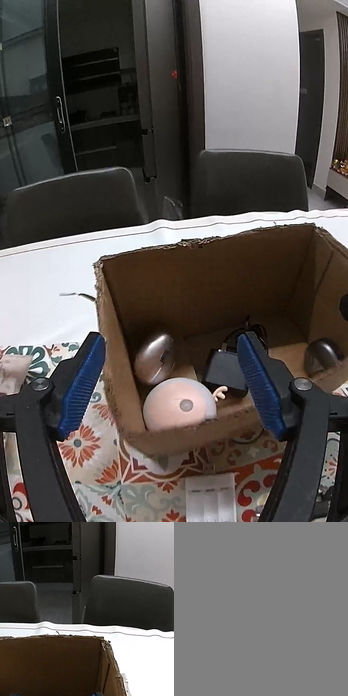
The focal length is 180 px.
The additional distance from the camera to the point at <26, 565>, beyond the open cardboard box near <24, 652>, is 292.0 centimetres.
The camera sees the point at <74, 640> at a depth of 21.4 centimetres.
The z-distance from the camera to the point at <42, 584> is 328.0 centimetres.
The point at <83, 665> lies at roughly 23.0 centimetres from the camera.
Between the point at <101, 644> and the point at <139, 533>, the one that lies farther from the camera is the point at <139, 533>.
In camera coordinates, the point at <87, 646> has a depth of 21.9 centimetres.
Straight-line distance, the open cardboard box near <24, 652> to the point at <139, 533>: 124.0 centimetres.
